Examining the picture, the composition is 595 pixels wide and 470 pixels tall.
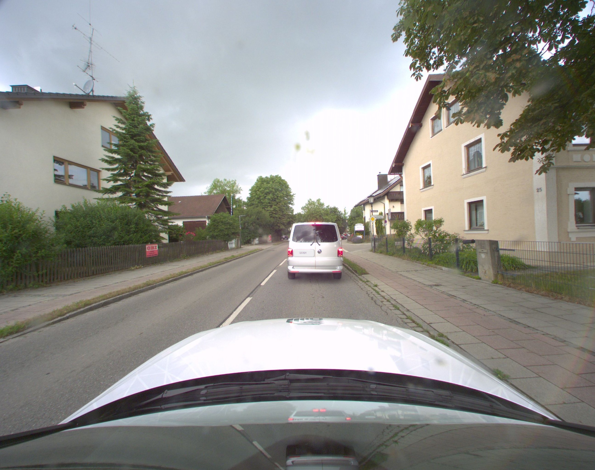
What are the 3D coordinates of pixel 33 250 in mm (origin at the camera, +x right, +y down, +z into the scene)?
(-7477, 473, 6207)

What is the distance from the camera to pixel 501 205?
9303 millimetres

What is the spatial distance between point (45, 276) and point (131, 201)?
232 inches

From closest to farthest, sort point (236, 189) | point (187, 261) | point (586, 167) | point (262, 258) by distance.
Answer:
1. point (586, 167)
2. point (187, 261)
3. point (262, 258)
4. point (236, 189)

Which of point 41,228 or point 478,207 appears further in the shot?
point 478,207

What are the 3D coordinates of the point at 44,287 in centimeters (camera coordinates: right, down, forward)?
(-745, 155, 645)

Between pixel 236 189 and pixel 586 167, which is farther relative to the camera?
pixel 236 189

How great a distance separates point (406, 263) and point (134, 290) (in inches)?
393

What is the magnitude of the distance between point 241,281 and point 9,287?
584cm

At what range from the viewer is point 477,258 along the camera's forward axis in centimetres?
643

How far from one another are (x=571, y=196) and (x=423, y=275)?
677cm

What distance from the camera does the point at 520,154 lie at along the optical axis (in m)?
4.01

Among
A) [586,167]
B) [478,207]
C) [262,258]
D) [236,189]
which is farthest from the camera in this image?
[236,189]

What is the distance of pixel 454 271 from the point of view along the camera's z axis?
295 inches

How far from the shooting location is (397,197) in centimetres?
3355

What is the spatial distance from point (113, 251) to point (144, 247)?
1700mm

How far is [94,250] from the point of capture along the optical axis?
26.7 ft

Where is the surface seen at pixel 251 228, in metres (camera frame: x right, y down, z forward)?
(-7.46, -0.79, 32.82)

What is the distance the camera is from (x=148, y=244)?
10.9 meters

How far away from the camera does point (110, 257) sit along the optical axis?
883 cm

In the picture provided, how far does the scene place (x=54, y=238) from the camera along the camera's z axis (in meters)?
6.54

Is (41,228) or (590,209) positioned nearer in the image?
(41,228)

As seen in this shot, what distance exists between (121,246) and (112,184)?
769 centimetres
